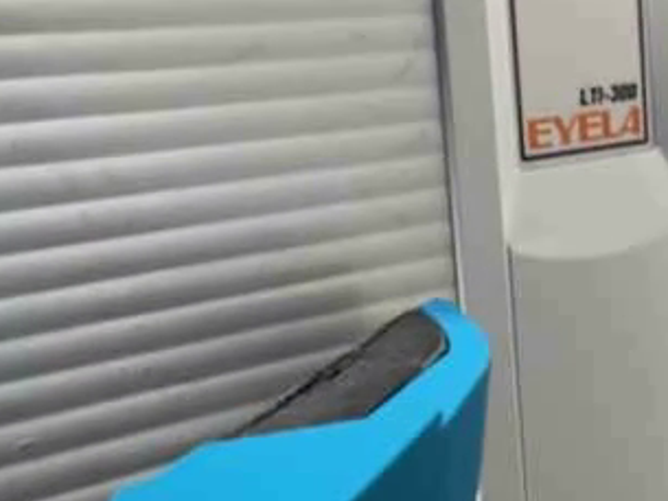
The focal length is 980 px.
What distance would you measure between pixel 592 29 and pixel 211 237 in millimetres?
73

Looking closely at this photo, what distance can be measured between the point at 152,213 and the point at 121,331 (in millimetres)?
16

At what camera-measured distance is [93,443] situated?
0.429ft

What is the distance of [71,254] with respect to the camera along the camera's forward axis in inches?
4.99

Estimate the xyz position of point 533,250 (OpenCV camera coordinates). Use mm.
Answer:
(32, 0, 158)

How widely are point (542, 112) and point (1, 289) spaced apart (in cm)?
8.6

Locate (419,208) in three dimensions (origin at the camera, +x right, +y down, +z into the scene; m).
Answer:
(0.013, -0.006, 0.147)

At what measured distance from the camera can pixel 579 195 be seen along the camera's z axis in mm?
161

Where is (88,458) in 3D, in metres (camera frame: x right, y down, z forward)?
(-0.032, 0.027, 0.131)

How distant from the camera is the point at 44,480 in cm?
12.9

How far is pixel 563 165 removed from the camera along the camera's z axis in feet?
0.524

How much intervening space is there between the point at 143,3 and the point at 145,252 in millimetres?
32

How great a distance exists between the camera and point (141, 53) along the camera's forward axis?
5.01 inches

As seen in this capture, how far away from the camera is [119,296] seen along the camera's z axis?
0.426 feet

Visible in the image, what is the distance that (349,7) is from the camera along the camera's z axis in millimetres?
139

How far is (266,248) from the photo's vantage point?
13.7 cm

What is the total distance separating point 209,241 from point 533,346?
2.29 inches
